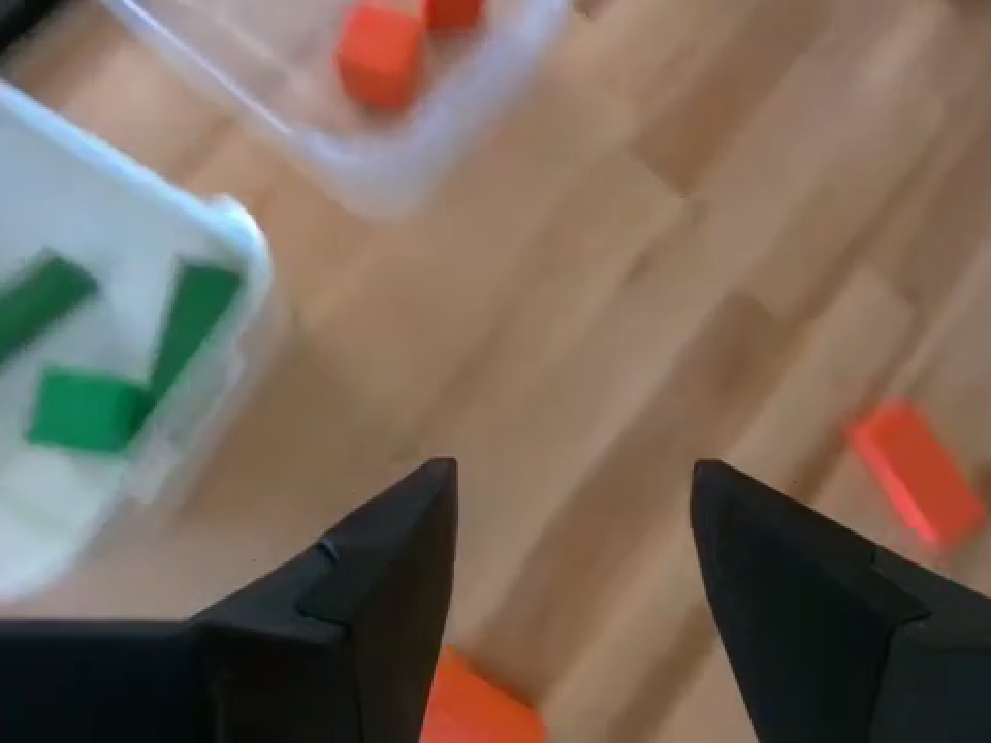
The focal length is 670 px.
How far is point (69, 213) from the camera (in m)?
0.286
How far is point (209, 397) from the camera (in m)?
0.225
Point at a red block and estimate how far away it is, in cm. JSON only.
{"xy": [899, 446], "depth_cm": 29.6}
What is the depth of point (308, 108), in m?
0.308
